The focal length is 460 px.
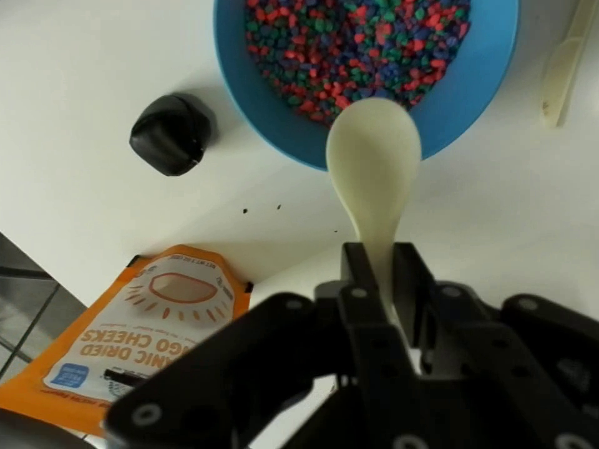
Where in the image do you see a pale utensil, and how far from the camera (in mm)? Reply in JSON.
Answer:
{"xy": [568, 65], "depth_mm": 323}

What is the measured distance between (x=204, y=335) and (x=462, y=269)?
0.24m

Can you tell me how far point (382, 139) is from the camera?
0.637 ft

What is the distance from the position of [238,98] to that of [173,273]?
18.0 cm

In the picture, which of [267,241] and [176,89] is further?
[267,241]

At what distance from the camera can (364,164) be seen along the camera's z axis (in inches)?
7.55

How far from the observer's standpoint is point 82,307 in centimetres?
151.6

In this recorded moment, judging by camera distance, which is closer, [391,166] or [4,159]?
[391,166]

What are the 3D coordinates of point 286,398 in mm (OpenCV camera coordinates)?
(-3, 45, 119)

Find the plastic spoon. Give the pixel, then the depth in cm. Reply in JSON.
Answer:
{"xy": [374, 146], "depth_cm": 19.4}

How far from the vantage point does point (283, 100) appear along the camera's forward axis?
1.058 ft

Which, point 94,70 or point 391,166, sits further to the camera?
point 94,70

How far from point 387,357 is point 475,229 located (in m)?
0.34

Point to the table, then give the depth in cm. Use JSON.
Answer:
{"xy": [533, 236], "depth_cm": 39.9}

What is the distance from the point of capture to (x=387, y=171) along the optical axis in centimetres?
18.9

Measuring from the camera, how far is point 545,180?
0.37 meters

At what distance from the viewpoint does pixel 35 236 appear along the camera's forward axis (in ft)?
1.48

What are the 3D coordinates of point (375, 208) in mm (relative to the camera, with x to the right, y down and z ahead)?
(30, -6, 183)

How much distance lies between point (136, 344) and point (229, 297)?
10.0 centimetres

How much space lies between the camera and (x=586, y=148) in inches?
13.98
